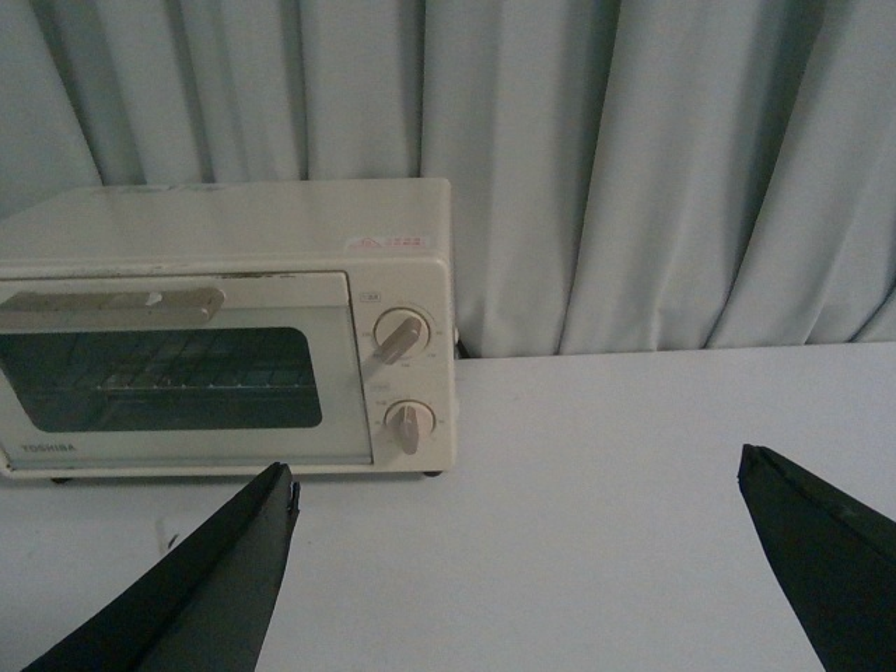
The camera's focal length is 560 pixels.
The camera is separated from the handle at 175,308 by 0.330 m.
For the fingers to line up with the handle at 175,308, the hand should shift 0.171 m left.
